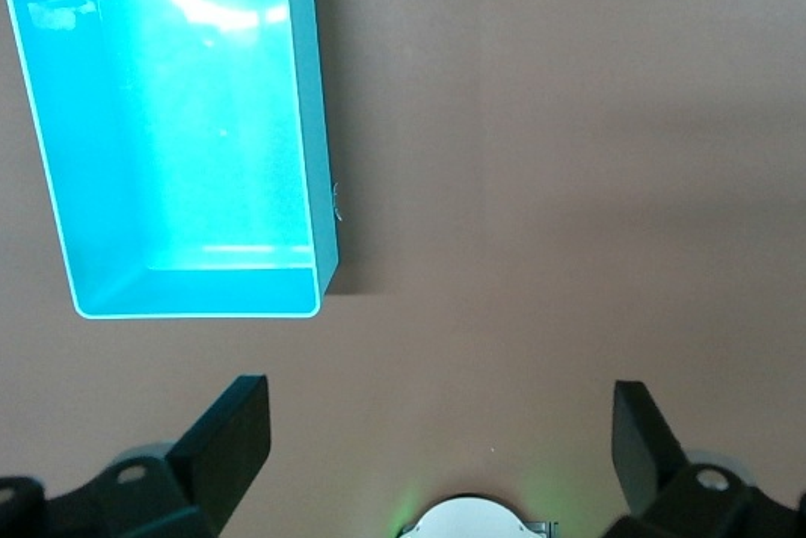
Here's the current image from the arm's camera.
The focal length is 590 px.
Operator: You're looking through the wrist camera. How would you move to aim straight at the turquoise bin located at (307, 126) (cm)? Digits only. Count right and down as positive.
Robot: -15.2, -9.0
Operator: Tell me how much farther the gripper must advance to line up with the turquoise bin located at (307, 126). Answer in cm. Digits only.
Robot: 39.6
